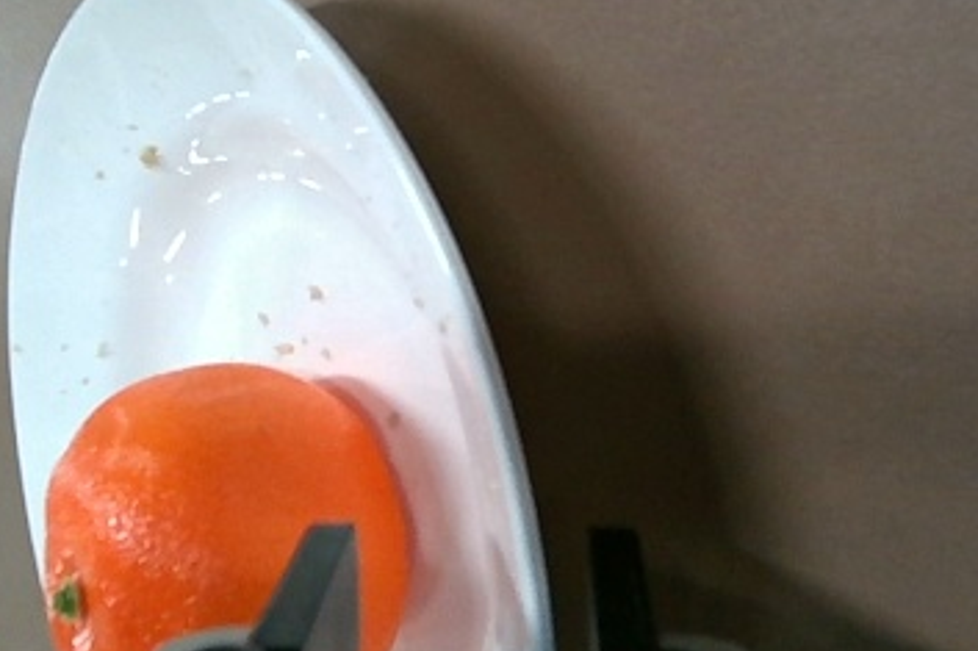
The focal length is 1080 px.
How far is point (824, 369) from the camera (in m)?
0.147
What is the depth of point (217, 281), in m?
0.257
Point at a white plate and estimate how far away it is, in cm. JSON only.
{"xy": [220, 195], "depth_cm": 24.6}
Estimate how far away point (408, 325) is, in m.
0.200
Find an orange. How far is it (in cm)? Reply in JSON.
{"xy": [189, 486], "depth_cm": 18.6}
